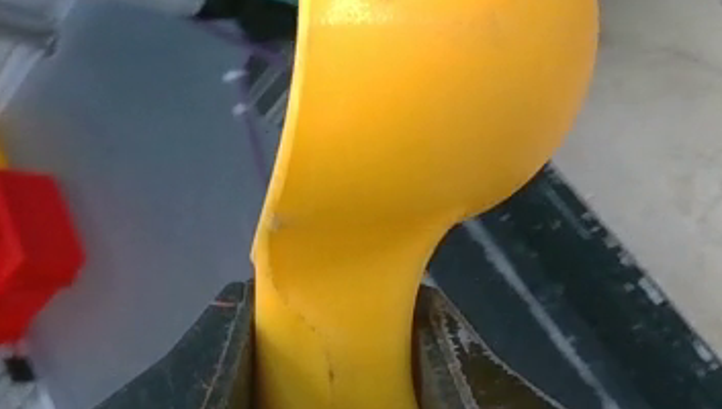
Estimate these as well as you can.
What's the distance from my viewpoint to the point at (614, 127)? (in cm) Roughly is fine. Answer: 54
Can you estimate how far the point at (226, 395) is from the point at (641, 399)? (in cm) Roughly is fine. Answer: 46
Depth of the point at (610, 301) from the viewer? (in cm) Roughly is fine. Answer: 53
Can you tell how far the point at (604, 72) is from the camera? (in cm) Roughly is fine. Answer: 54
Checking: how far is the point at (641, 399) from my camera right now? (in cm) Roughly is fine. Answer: 51
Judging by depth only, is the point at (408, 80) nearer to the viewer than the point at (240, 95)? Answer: yes
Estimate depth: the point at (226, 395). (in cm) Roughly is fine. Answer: 9
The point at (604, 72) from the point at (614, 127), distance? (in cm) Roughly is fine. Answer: 4
